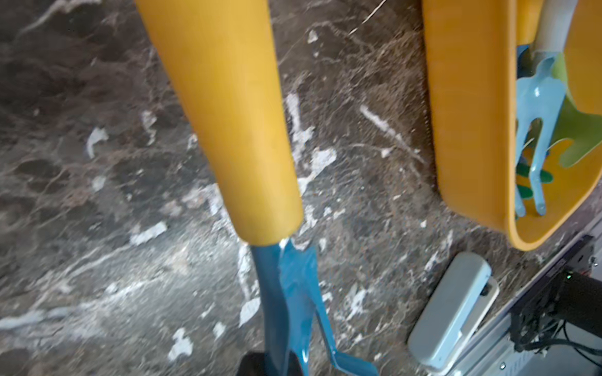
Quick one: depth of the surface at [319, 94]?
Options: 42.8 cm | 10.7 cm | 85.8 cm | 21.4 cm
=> 21.4 cm
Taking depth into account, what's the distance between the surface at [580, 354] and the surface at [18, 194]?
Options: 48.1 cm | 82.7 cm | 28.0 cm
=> 82.7 cm
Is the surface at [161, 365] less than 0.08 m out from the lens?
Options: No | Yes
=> No
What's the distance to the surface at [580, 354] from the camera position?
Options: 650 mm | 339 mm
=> 650 mm
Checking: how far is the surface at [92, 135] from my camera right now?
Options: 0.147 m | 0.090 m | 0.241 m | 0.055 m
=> 0.147 m
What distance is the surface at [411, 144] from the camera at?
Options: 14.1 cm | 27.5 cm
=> 27.5 cm
